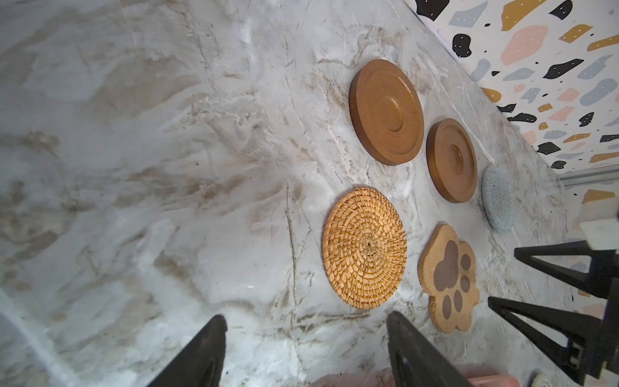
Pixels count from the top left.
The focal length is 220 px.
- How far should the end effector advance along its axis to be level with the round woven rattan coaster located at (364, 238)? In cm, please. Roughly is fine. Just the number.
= 11
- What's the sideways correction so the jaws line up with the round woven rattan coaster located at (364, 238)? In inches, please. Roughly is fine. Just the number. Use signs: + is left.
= -2
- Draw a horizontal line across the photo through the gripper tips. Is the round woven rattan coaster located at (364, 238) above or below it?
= above
